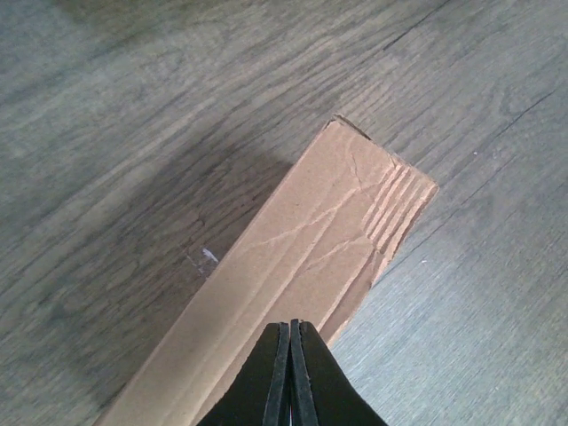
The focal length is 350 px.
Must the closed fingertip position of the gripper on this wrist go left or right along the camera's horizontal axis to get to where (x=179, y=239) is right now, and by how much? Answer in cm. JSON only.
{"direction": "left", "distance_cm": 6.6}

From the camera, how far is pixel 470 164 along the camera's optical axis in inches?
9.98

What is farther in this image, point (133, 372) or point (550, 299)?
point (550, 299)

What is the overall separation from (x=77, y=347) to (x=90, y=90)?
0.497ft

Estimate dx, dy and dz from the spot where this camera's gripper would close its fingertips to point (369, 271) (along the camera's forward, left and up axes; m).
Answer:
(0.035, -0.030, 0.014)

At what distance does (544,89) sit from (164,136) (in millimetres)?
291

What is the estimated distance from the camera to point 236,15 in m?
0.232

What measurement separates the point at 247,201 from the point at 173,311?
8.0 cm

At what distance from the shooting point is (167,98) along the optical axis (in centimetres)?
21.8

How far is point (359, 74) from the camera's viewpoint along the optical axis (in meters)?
0.244

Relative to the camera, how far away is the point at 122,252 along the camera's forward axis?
20.4cm

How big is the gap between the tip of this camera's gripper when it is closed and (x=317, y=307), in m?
0.033

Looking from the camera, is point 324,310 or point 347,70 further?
point 347,70

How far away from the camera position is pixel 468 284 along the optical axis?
0.244 metres

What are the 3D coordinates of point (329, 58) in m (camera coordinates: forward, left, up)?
(0.241, -0.029, 0.110)

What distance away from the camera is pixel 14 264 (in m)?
0.193

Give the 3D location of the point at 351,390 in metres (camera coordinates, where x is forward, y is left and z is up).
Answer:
(0.059, -0.011, -0.029)

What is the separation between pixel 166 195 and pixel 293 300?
122mm

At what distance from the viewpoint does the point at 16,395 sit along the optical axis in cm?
18.7

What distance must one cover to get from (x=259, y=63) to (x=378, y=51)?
0.287 feet

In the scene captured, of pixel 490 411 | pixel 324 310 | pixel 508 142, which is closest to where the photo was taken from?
pixel 324 310

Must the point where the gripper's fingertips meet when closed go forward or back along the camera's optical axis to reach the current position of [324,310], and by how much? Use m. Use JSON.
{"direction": "forward", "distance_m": 0.031}

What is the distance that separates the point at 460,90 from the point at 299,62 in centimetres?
12.3

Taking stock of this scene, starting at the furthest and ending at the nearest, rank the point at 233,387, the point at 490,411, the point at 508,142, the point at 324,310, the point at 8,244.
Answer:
the point at 508,142 → the point at 490,411 → the point at 8,244 → the point at 324,310 → the point at 233,387

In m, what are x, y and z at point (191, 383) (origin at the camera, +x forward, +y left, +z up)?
(0.121, 0.034, -0.059)

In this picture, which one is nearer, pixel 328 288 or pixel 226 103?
pixel 328 288

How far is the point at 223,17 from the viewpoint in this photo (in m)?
0.230
